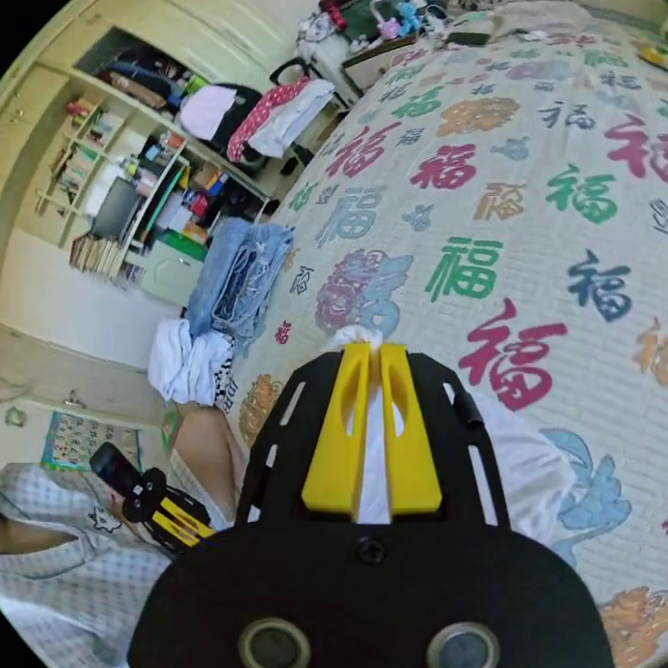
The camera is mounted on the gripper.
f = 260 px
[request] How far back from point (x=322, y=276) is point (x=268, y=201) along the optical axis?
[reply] 1763mm.
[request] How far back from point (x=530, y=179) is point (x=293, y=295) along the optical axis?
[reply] 311mm.
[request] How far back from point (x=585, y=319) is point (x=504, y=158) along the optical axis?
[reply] 135mm.
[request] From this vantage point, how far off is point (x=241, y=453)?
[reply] 602mm.
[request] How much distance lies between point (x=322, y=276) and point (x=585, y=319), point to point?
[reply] 490mm.
